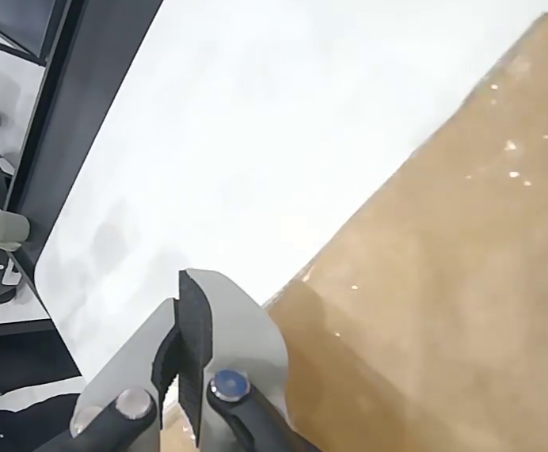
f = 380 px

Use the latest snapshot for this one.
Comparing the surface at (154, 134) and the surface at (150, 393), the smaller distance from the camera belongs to the surface at (150, 393).
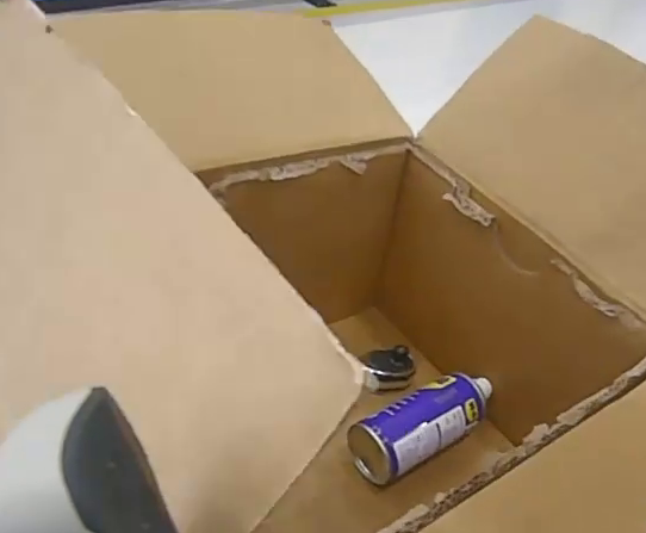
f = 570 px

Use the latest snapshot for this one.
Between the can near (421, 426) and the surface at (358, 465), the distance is five centimetres.
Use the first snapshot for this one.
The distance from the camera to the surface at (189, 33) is thirty-seven centimetres.
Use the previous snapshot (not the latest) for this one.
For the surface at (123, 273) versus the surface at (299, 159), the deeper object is the surface at (123, 273).
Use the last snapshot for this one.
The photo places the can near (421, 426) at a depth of thirty-five centimetres.
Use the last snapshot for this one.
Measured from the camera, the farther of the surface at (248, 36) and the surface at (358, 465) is the surface at (248, 36).
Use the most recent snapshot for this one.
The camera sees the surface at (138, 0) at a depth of two hundred fifty-nine centimetres.
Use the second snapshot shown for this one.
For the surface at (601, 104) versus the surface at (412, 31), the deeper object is the surface at (412, 31).
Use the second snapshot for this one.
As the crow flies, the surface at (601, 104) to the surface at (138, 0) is two hundred fifty-seven centimetres.
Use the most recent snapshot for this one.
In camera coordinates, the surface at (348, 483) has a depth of thirty-seven centimetres.
